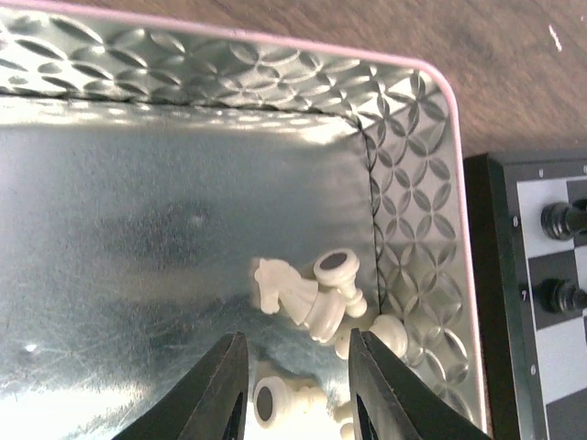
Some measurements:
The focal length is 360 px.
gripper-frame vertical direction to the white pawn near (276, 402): down
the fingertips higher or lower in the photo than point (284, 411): higher
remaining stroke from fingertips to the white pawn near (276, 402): 1 cm
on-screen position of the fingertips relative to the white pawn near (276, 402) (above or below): above
